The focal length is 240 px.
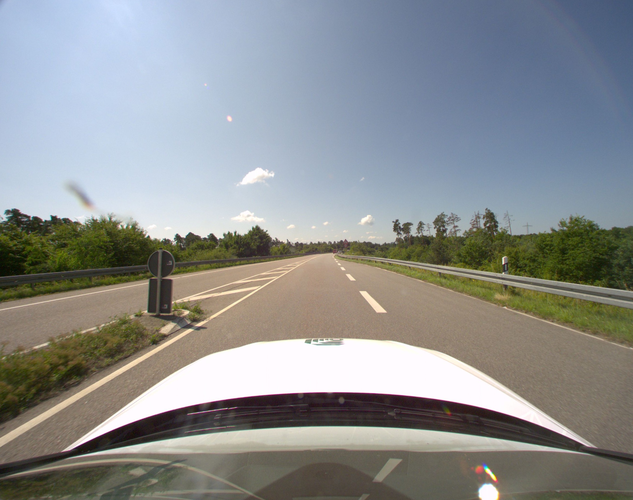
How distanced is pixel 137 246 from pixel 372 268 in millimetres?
17686

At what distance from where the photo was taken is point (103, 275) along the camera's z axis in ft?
36.0

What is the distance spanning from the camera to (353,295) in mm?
7958

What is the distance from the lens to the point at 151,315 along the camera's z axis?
5.18 meters

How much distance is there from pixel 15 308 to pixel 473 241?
44.0m

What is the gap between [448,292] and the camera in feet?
27.1

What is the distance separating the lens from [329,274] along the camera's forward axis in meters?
14.6

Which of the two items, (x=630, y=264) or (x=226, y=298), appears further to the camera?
(x=630, y=264)

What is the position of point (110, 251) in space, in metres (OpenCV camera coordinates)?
(-13.44, 0.15, 15.10)

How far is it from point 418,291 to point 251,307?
18.9ft

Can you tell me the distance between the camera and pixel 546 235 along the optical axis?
27252 millimetres

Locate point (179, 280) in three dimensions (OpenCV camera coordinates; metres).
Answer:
(-7.43, 1.64, 12.44)

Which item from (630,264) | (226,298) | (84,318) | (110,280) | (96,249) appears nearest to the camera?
(84,318)

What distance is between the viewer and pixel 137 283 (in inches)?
441

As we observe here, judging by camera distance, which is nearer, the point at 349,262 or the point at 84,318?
the point at 84,318

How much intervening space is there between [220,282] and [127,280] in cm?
481

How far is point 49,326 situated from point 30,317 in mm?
1369

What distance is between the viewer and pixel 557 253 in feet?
79.1

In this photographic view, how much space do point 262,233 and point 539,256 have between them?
1597 inches

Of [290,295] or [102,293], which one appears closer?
[290,295]

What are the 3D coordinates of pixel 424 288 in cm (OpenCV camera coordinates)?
(395, 152, 906)

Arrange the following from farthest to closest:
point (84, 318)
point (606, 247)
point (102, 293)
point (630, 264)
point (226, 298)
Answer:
1. point (606, 247)
2. point (630, 264)
3. point (102, 293)
4. point (226, 298)
5. point (84, 318)

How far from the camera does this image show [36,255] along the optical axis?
12351 millimetres
